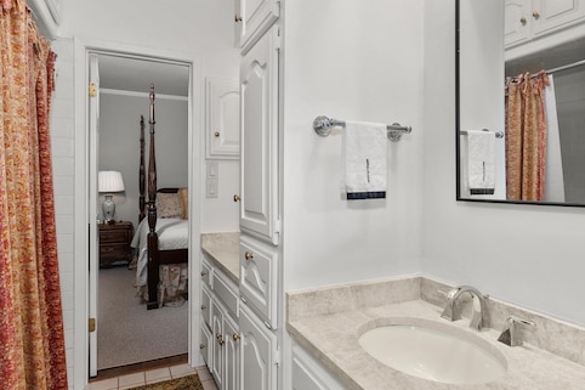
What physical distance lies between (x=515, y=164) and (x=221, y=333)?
1673 mm

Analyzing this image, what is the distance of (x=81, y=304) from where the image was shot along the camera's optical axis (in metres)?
2.32

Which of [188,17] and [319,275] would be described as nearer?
[319,275]

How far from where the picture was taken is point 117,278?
493 centimetres

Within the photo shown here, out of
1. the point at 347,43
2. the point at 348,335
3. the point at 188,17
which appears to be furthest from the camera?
the point at 188,17

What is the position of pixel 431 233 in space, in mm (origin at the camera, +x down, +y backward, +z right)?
(152, -1416, 546)

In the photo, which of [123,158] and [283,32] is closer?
[283,32]

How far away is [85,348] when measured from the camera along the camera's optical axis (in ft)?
7.70

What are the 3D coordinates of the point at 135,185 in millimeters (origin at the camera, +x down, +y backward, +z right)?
(-155, -5864, -2442)

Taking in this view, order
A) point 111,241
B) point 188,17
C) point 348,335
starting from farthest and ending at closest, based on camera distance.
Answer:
1. point 111,241
2. point 188,17
3. point 348,335

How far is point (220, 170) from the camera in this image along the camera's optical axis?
2664 mm

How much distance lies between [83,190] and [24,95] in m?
0.90

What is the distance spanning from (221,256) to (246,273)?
724 mm

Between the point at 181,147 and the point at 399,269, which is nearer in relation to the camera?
the point at 399,269

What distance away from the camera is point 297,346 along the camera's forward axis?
117 centimetres

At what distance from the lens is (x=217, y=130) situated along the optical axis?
2.63 metres

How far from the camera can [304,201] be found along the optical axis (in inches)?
48.9

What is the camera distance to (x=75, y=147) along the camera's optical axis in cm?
229

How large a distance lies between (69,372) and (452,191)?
242cm

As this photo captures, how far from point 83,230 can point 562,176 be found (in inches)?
95.6

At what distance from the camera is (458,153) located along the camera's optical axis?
1284 mm

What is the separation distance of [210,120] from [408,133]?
1599 mm

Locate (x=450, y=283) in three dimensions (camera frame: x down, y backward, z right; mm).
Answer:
(324, -1323, 581)
